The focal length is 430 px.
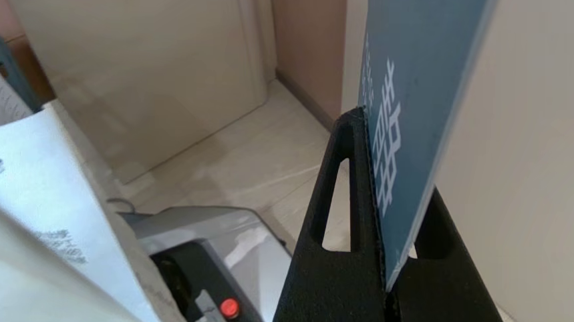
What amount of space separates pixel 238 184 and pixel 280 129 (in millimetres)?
188

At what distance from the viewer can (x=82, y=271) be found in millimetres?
226

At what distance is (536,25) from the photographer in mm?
425

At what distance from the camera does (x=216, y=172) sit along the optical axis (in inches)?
43.07

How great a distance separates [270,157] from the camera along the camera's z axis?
110.3 centimetres

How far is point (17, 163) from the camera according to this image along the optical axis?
0.181 metres

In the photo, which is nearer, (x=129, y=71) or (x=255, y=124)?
(x=129, y=71)

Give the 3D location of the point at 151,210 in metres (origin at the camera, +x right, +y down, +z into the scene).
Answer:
(-0.319, 0.116, 1.054)

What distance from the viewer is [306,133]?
112.7cm

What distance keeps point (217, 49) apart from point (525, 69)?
690 mm

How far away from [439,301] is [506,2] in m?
0.469

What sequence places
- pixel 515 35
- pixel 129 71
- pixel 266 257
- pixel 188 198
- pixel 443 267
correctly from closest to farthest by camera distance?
pixel 443 267, pixel 515 35, pixel 266 257, pixel 129 71, pixel 188 198

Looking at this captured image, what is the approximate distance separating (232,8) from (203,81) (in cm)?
18.3

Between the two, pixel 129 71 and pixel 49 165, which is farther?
pixel 129 71

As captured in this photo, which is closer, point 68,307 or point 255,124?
point 68,307

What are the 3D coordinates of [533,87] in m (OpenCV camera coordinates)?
(0.286, -0.086, 0.472)

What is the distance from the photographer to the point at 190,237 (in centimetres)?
71.8

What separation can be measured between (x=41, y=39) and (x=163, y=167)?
0.448 meters

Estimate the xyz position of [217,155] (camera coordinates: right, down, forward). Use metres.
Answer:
(-0.176, -0.016, 1.123)

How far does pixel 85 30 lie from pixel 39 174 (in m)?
0.672

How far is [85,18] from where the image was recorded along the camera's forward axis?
2.485 ft

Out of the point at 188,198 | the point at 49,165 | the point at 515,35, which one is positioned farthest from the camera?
the point at 188,198

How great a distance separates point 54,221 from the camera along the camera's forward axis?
203mm
